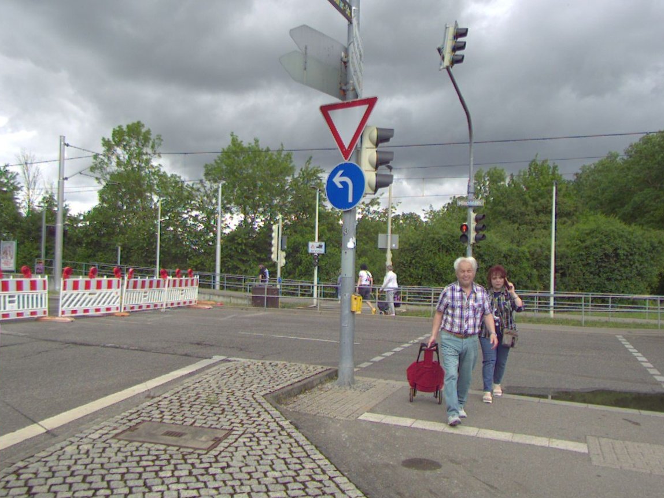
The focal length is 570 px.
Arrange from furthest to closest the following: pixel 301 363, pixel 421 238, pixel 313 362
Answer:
pixel 421 238, pixel 313 362, pixel 301 363

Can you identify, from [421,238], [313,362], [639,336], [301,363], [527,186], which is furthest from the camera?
[527,186]

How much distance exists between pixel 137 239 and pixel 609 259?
3174 cm

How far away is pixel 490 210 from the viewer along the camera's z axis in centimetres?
6046

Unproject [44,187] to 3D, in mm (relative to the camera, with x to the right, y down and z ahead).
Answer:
(-24111, -5029, 45763)

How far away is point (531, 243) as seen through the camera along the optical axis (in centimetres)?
3421

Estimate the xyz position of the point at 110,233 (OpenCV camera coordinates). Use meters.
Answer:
(-17.20, -1.21, 42.85)

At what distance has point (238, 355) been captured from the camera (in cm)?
902

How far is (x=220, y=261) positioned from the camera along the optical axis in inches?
1565

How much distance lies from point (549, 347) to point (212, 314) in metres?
8.87

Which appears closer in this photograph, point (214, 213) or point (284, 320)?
point (284, 320)

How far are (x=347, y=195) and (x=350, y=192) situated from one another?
0.06 meters

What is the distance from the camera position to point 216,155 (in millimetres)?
41858

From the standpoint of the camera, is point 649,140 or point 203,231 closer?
point 203,231

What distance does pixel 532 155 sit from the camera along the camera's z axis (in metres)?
63.3

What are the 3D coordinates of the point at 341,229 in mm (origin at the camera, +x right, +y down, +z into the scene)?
(590, -1363, 41637)

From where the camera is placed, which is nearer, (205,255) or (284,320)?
(284,320)

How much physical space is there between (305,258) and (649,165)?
4519 cm

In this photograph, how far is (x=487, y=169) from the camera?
196 feet

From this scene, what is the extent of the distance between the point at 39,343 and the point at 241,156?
3141 centimetres

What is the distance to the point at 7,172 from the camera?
5188 cm

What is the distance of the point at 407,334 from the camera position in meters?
12.9

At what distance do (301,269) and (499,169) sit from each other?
3001cm
